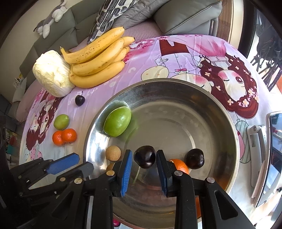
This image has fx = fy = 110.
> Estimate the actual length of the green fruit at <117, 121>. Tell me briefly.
That's around 0.056 metres.
